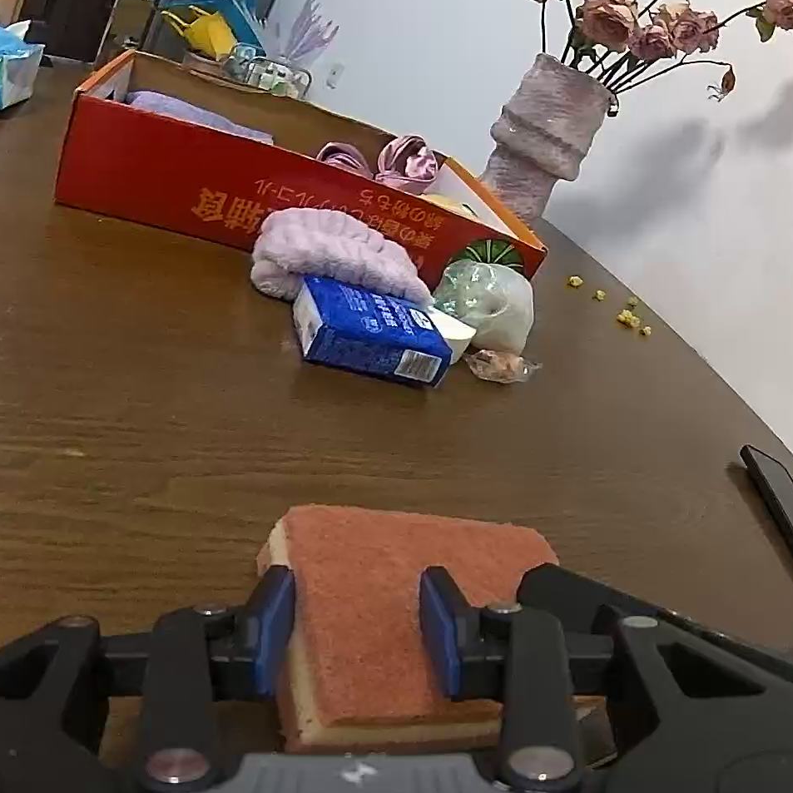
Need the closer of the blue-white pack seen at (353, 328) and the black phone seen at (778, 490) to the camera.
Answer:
the blue-white pack
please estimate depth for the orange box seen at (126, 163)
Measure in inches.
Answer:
12.5 inches
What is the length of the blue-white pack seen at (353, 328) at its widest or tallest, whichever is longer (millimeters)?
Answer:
84 millimeters
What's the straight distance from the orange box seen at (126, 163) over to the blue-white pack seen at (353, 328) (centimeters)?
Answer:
17.0 centimeters
